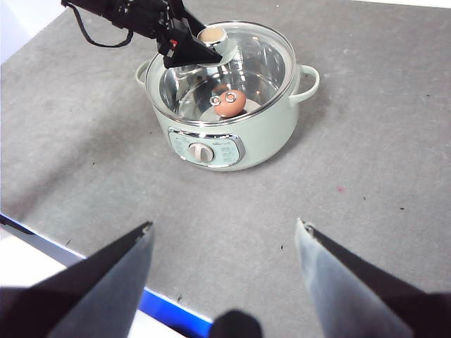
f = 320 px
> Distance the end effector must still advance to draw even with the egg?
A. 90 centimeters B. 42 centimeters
B. 42 centimeters
